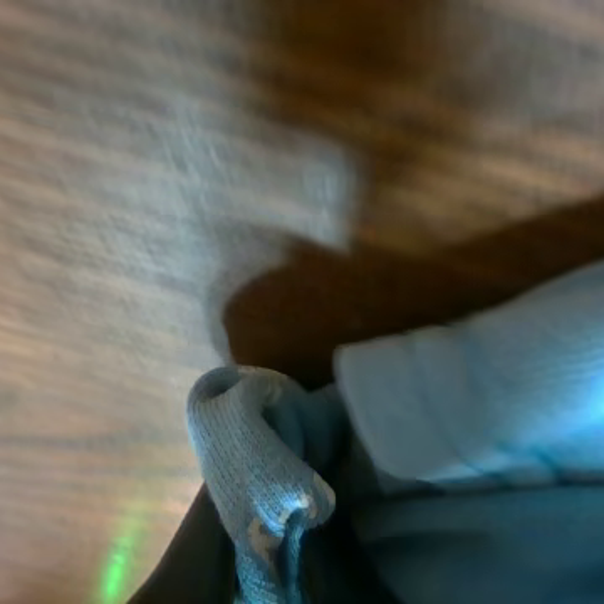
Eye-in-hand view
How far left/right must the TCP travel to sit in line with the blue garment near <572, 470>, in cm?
Right 4.2 cm.
